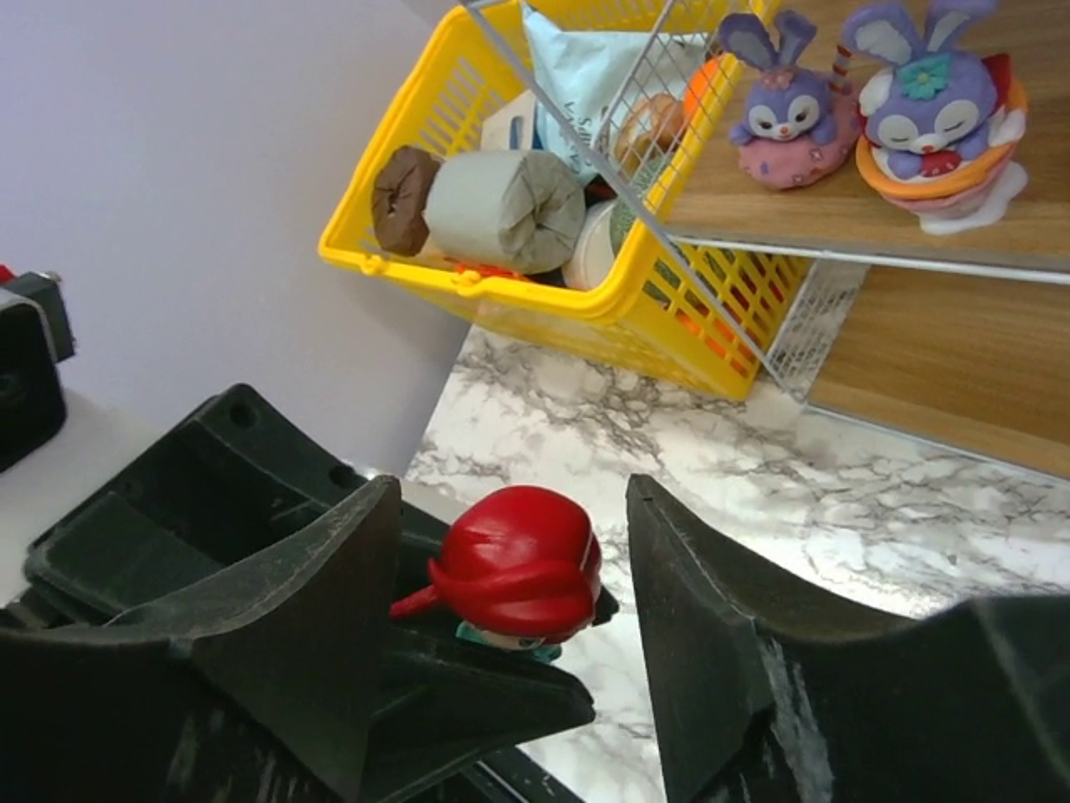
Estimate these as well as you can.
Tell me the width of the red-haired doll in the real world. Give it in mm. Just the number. 34
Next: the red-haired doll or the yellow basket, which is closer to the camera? red-haired doll
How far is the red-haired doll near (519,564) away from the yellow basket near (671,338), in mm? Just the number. 359
